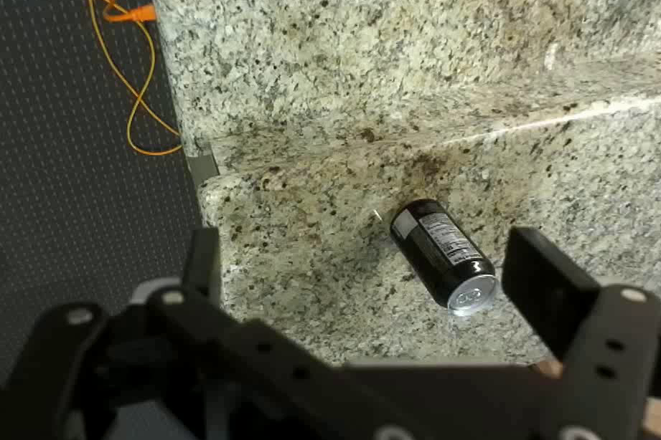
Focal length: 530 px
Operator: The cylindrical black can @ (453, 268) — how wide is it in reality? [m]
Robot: 0.062
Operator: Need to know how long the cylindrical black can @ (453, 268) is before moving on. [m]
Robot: 0.125
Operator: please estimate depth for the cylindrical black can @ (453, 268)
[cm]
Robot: 49.5
